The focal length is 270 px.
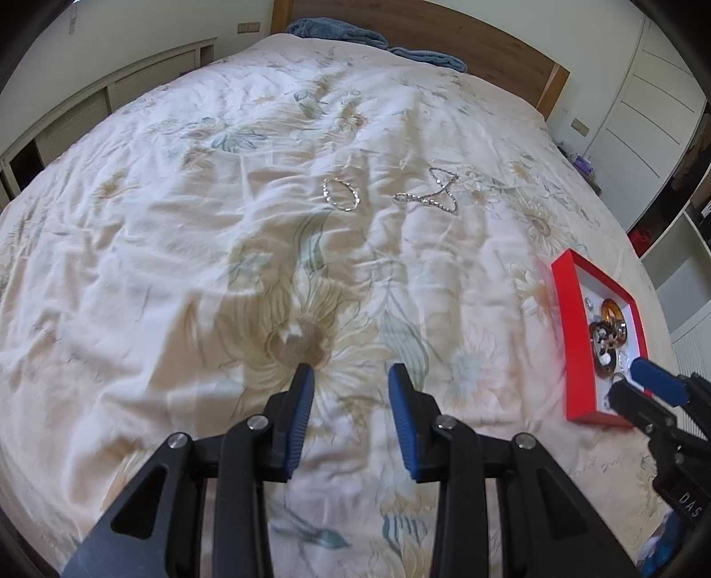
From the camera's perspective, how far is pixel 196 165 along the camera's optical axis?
9.58 inches

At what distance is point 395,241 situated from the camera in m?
0.26

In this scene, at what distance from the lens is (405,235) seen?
0.880 ft

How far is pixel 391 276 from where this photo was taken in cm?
23.8

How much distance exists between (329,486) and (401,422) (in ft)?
0.30

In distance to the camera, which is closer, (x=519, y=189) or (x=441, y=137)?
(x=519, y=189)

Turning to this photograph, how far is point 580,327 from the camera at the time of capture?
0.21 meters

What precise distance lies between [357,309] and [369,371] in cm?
5.1

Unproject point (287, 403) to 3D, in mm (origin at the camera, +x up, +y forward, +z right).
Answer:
(-37, 90, -23)

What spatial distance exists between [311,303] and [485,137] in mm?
614

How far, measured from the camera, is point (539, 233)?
1.051ft

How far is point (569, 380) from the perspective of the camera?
0.20 metres

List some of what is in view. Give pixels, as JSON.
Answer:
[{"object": "silver chain necklace", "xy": [430, 196]}, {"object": "silver bracelet", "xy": [340, 194]}]

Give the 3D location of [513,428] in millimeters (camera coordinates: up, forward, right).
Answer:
(-101, 170, 126)

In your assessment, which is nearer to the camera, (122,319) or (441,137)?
(122,319)

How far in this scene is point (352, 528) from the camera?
0.12m

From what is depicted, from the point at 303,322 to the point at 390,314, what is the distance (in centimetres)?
7.0
